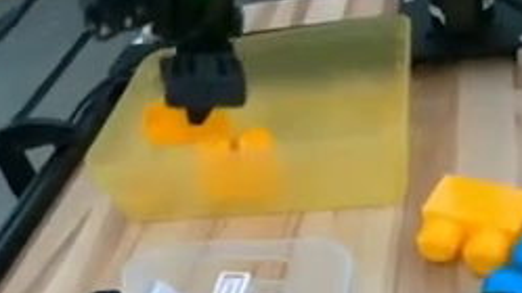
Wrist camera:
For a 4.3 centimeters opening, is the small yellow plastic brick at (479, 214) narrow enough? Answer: no
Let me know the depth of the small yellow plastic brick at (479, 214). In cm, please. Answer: 43.6 centimeters
